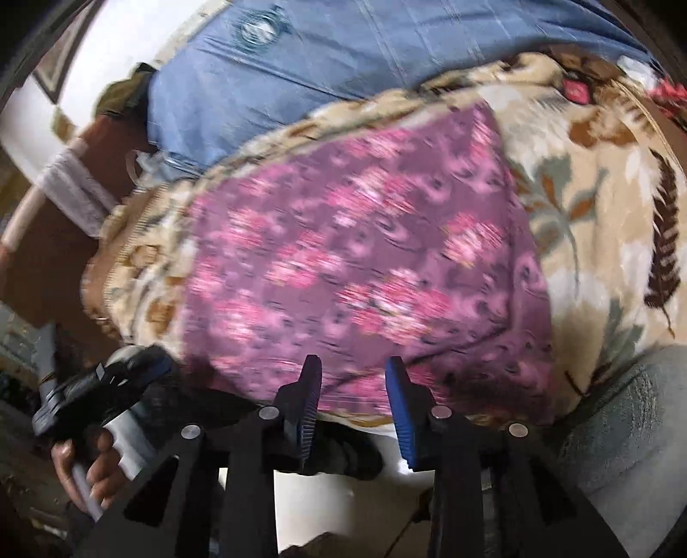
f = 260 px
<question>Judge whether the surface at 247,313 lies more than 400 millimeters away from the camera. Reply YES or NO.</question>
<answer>NO</answer>
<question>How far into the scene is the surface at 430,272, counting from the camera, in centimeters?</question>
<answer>17.9 centimeters or so.</answer>
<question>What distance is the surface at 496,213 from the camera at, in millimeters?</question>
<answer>Its depth is about 165 millimeters.</answer>
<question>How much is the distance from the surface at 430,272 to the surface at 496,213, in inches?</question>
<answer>2.7 inches or so.</answer>
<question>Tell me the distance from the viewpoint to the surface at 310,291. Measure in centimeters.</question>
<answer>Its depth is about 21.4 centimeters.</answer>
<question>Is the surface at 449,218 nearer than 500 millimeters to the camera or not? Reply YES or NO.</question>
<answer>YES</answer>
